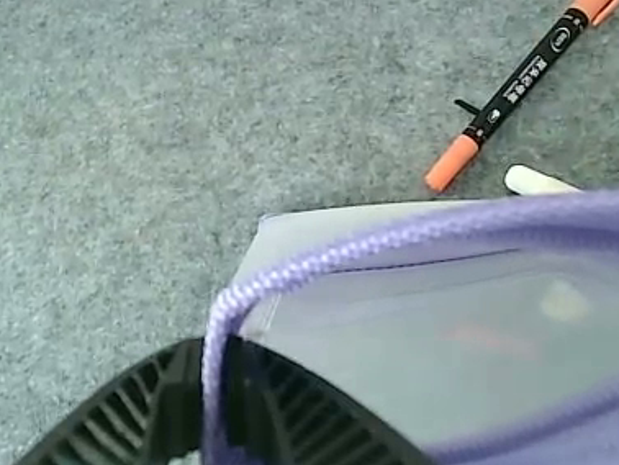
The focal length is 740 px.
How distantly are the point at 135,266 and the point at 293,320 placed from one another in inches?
2.80

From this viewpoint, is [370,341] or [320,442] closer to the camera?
[320,442]

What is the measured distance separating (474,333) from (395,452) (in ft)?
0.510

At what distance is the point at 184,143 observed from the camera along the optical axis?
286mm

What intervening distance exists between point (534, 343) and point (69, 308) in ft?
0.553

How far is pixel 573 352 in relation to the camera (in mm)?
242

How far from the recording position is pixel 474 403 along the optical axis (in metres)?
0.241

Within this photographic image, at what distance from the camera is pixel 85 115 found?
0.946 feet

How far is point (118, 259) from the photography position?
0.925 ft

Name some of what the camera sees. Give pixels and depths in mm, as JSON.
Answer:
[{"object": "orange marker", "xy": [537, 72], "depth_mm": 279}]

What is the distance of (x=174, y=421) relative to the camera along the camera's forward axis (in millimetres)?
116

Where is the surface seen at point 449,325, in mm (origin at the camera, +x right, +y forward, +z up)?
(46, 251, -31)

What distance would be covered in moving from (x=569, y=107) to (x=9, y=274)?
22.2cm

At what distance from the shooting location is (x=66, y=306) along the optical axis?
28.1cm

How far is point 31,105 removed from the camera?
0.950ft

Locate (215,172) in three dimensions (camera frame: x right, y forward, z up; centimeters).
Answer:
(-3.6, 28.4, 2.3)

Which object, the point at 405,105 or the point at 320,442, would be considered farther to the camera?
the point at 405,105
